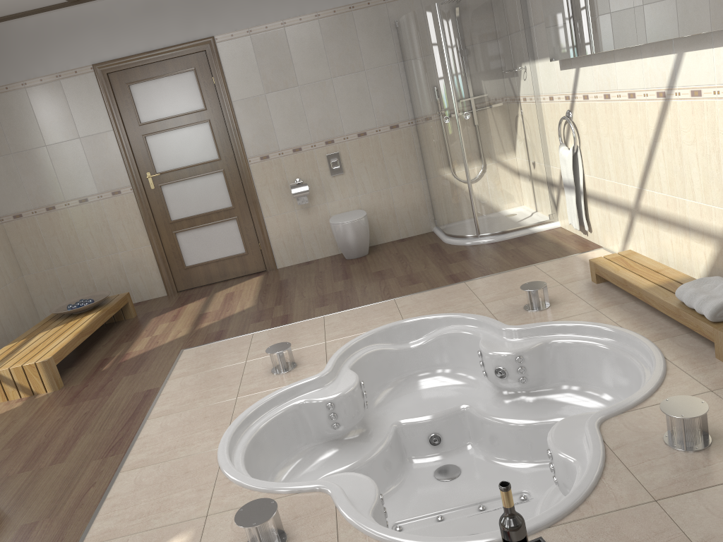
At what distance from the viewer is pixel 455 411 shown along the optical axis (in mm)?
3517

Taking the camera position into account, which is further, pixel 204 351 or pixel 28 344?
pixel 28 344

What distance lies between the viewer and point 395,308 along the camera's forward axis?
13.6 feet

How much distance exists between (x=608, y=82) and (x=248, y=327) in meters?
2.83

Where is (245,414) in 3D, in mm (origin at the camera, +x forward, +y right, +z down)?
(3093, -574, 710)

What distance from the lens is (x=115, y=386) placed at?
3931mm

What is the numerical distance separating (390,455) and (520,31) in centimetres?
330

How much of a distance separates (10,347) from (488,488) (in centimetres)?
352

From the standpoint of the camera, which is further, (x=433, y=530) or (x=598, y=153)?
(x=598, y=153)

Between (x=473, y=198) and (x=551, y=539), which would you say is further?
(x=473, y=198)

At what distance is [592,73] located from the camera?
3.90 m

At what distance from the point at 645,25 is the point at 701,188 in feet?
2.75

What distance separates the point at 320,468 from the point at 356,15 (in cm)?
392

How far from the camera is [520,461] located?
3.28 metres

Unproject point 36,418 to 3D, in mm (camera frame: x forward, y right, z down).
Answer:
(3712, -1927, 877)

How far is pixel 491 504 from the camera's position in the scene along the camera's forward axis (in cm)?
307

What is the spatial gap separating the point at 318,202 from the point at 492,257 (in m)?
1.85

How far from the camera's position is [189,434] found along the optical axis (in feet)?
10.1

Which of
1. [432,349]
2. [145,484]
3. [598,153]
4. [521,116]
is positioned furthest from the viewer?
[521,116]

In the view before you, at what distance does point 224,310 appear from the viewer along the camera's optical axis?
5.01 m

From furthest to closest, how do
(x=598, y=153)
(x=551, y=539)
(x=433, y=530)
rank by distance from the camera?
(x=598, y=153), (x=433, y=530), (x=551, y=539)

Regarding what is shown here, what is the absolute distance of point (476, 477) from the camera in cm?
328

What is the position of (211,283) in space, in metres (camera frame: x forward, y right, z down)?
(5.96, -1.43, 0.12)
